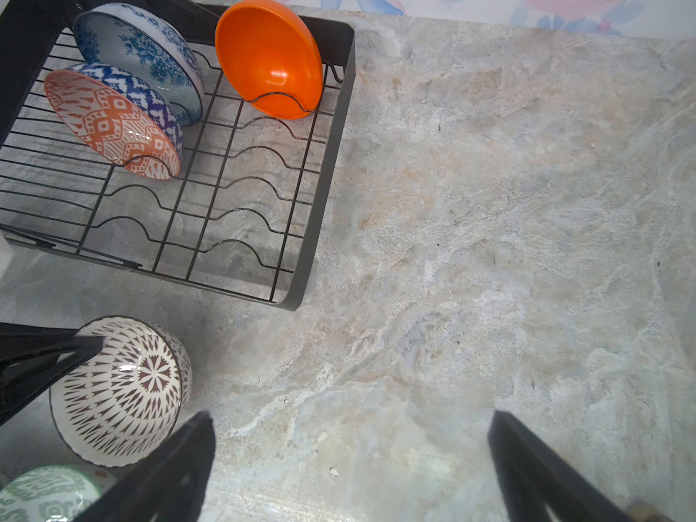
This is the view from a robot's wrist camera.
Input: To slide the rack seen at (219, 229) away from the centre of the photo, which side of it should I push, left or right?
Output: right
Input: Want the blue-patterned bowl seen at (121, 35) farther from the image centre? Push it from which side, left or right?
Output: right
Input: If the robot was trying to centre the blue-patterned bowl seen at (121, 35), did its aim overshoot to the right?
Output: yes
